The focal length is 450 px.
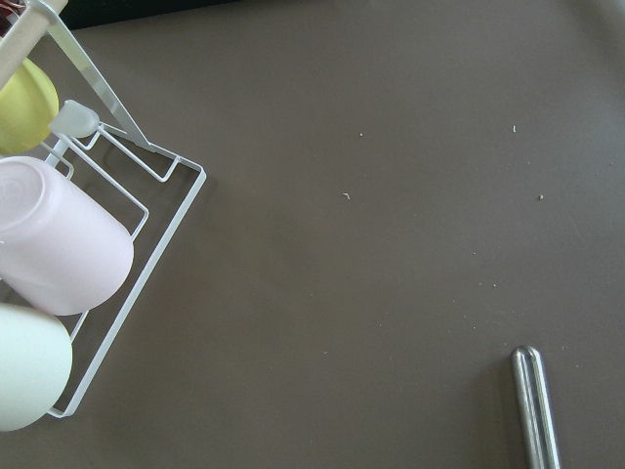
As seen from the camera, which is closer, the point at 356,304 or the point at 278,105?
the point at 356,304

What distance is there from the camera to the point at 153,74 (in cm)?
44.0

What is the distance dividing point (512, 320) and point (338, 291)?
148mm

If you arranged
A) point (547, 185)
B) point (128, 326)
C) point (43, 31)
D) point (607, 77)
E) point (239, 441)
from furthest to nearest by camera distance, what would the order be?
point (607, 77) > point (547, 185) > point (128, 326) > point (239, 441) > point (43, 31)

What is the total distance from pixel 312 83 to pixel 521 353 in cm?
30.4

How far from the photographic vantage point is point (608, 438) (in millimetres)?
357

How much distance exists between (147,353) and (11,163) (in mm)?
184

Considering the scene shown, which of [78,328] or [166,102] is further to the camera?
[166,102]

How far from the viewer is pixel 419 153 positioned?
1.388 ft

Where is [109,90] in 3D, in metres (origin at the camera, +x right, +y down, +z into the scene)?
(-0.146, -0.106, 0.327)

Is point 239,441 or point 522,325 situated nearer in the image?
point 239,441

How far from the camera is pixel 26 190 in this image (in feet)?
0.776

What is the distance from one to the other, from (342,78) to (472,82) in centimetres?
12.8

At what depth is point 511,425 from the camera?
0.358 meters

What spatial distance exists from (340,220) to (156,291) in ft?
0.551

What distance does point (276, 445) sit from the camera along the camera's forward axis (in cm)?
35.0

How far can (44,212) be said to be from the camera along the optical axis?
9.23 inches

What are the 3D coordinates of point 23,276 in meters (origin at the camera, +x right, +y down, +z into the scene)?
(-0.159, 0.021, 0.249)

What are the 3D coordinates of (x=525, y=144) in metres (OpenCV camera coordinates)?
(0.201, -0.088, 0.429)

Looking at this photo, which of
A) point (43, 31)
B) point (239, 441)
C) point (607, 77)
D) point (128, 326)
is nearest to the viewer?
point (43, 31)

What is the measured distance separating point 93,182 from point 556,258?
41.5cm

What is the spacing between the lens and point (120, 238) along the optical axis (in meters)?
0.292

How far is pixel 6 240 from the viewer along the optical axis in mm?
230
